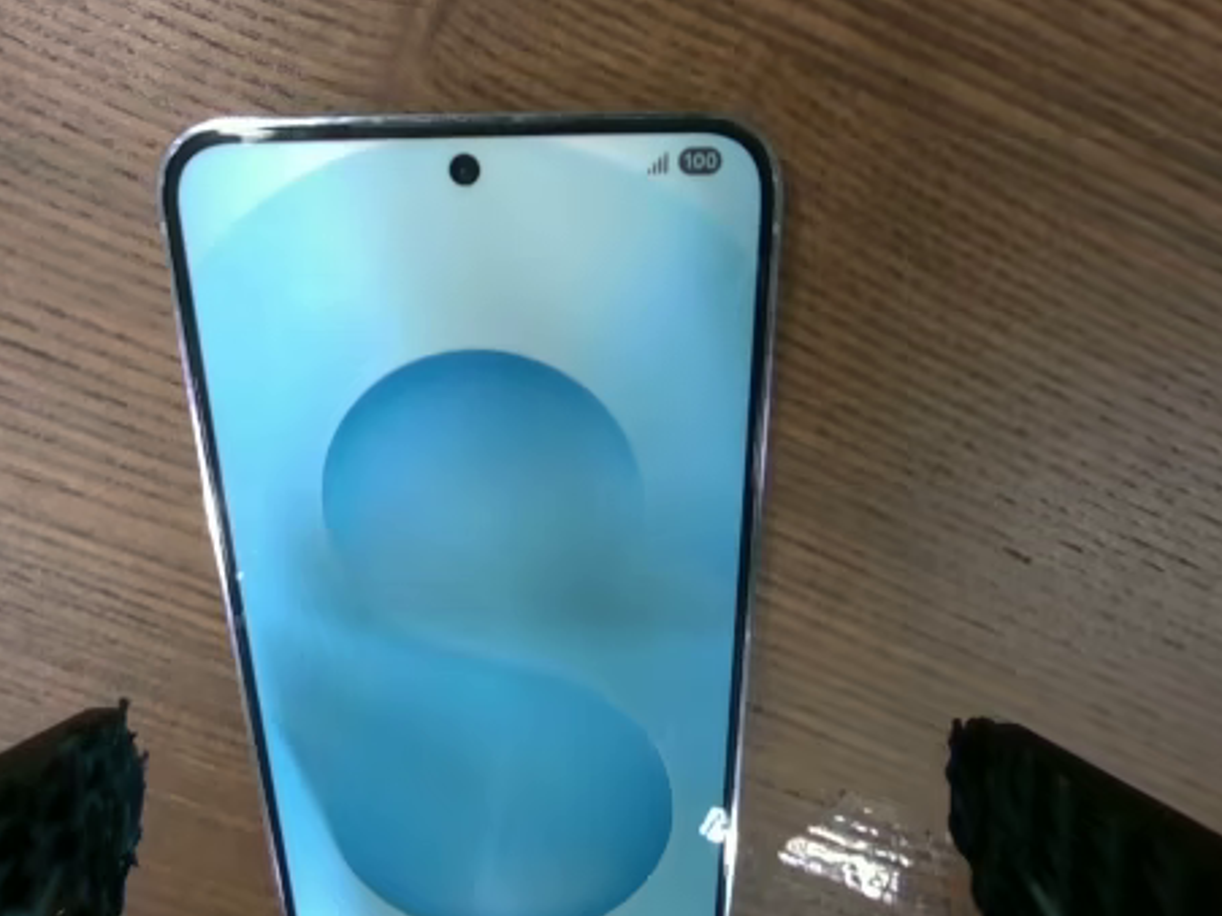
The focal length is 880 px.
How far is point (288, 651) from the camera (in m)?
0.123
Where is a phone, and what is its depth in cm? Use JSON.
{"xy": [472, 285], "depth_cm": 10.4}
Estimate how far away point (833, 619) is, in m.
0.127
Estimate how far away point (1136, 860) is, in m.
0.070
